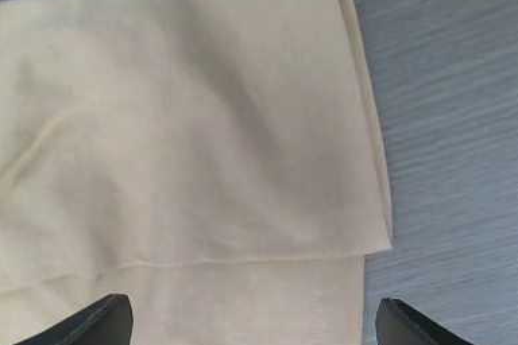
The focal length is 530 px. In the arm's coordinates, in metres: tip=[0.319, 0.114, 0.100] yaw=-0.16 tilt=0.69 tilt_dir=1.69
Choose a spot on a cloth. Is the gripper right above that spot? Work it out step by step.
Cloth: pixel (157, 135)
Spot straight below the gripper: (296, 247)
Gap right in the picture ≈ -0.062 m
Gap up in the picture ≈ 0.047 m
Picture right, in the arm's axes = (cos(yaw), sin(yaw)) = (cos(-0.16), sin(-0.16)) = (0.987, -0.159)
Picture up, in the arm's axes = (-sin(yaw), cos(yaw)) = (0.159, 0.987)
Move = gap right * picture right + gap up * picture up = -0.062 * (0.987, -0.159) + 0.047 * (0.159, 0.987) = (-0.054, 0.056) m
New position = tip + move = (0.319, 0.114) + (-0.054, 0.056) = (0.265, 0.170) m
Length of the move = sqrt((-0.054)^2 + 0.056^2) = 0.078 m
Lined up (within 0.02 m)? 0.078 >= 0.02, so no
